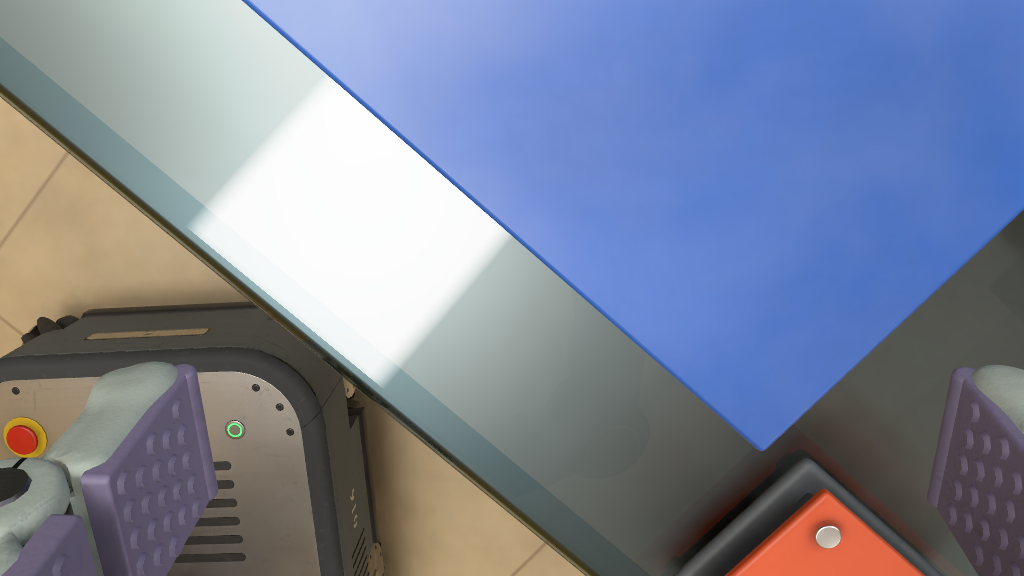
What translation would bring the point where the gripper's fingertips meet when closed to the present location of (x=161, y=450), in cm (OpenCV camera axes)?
(-5.5, 0.1, -1.4)

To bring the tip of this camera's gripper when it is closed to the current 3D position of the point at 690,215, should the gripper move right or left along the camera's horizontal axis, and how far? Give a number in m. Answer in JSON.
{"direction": "right", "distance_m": 0.040}

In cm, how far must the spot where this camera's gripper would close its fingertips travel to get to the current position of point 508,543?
119.6

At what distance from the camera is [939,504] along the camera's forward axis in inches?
5.33

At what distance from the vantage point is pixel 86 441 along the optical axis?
11.6 centimetres

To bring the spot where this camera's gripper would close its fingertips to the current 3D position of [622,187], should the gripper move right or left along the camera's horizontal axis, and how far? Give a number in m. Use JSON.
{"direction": "right", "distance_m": 0.022}

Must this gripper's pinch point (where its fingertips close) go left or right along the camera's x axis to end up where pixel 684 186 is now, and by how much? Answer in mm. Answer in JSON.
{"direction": "right", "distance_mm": 38}

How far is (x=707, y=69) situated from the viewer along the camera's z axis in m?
0.24

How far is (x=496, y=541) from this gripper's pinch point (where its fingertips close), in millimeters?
1196

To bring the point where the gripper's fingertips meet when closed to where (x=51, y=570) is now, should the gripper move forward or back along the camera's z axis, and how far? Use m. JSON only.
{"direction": "back", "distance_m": 0.040}

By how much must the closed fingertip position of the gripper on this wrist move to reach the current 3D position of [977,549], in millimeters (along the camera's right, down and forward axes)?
(53, 14, -16)

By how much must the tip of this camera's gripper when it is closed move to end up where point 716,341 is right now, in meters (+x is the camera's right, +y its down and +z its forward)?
(0.049, -0.006, 0.124)

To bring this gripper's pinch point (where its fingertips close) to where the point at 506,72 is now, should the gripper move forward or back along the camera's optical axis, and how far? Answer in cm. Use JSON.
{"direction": "forward", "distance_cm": 10.8}

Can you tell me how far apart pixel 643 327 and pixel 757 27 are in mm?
85

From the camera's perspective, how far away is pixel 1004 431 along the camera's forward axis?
0.12m

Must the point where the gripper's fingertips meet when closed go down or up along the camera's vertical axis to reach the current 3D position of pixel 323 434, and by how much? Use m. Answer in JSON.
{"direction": "down", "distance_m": 0.135}

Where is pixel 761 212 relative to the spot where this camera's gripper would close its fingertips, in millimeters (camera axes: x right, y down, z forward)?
(59, -41, 114)

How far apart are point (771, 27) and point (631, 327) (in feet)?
0.29

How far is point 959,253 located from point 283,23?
190 mm

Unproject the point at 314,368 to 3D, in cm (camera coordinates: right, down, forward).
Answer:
(-21.6, 8.8, 102.9)
